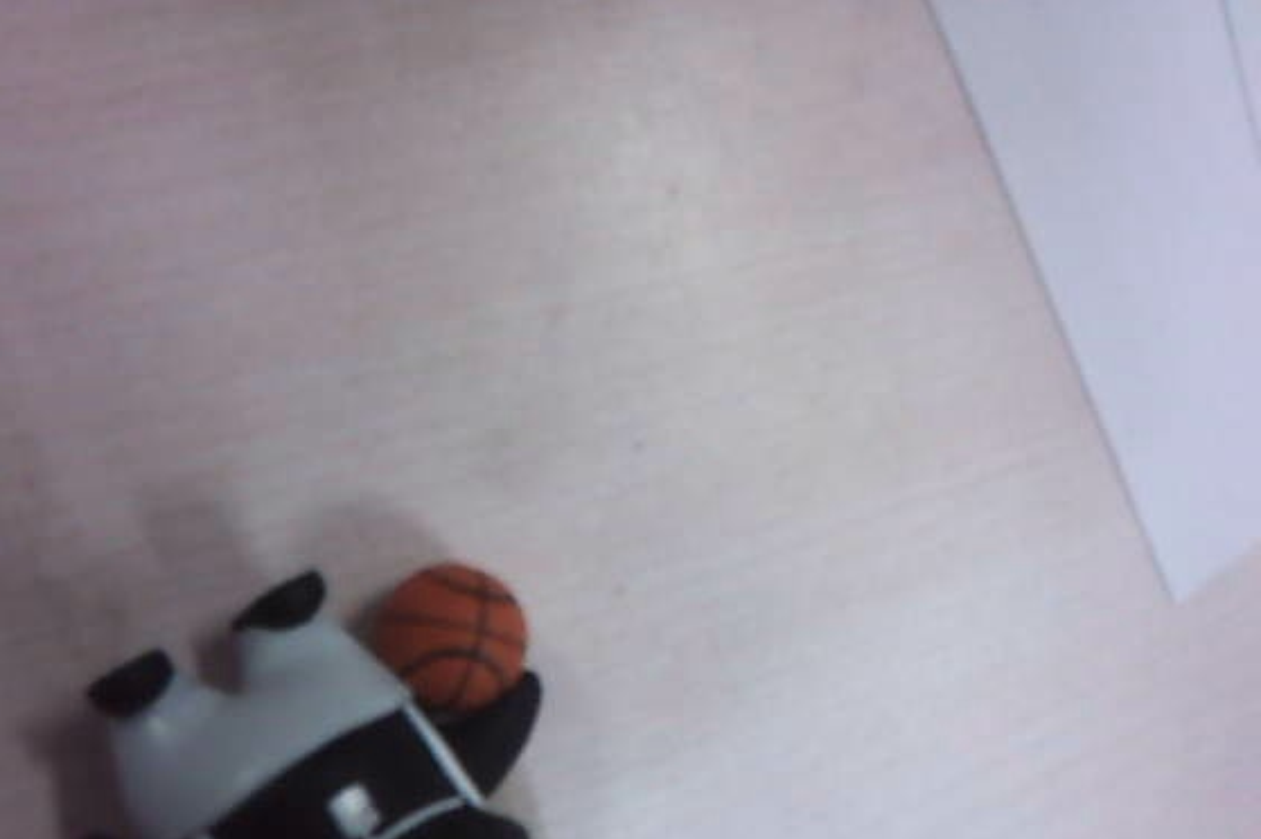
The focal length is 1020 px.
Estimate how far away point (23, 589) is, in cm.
9.5
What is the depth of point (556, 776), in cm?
11.3
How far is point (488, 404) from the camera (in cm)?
10.9
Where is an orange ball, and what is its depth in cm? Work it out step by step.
Pixel: (452, 632)
Opposite edges: (407, 582), (505, 691)
Apparent span = sqrt((505 - 407)^2 + (691 - 582)^2) = 147 px
Actual span ≈ 1.5 cm
Distance from the camera = focal length * actual span / apparent span = 1020 * 1.5 / 147 = 10.4 cm
